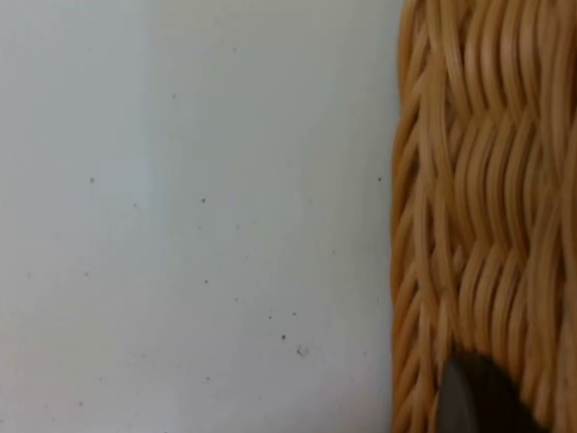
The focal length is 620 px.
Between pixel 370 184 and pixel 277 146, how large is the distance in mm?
23

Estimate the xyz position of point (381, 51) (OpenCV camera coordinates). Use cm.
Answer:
(2.0, -3.5, 13.4)

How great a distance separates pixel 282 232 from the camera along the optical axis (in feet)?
0.423

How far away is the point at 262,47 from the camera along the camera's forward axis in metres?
0.124

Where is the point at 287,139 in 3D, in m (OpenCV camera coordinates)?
(0.000, -0.016, 0.128)

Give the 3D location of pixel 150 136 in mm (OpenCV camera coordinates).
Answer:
(-26, -15, 117)

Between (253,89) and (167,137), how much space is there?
2.0 centimetres

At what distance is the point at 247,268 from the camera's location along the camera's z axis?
12.6cm

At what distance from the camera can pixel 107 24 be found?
0.112 m

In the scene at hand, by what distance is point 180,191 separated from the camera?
0.120 metres

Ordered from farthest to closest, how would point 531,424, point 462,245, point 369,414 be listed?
point 369,414 > point 462,245 > point 531,424

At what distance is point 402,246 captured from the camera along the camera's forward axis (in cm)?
12.7

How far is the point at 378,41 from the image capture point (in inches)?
5.27

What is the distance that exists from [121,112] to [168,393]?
55 millimetres

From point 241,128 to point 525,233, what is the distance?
0.056m

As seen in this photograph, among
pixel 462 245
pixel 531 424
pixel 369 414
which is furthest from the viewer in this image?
pixel 369 414

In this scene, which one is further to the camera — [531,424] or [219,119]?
[219,119]

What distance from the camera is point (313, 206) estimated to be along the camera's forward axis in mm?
131

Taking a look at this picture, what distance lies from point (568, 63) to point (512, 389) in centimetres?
5.0

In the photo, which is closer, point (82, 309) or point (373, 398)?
point (82, 309)

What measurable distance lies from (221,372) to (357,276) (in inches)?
1.40

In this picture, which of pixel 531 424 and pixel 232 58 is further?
pixel 232 58

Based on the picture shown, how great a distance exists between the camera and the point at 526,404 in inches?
3.70
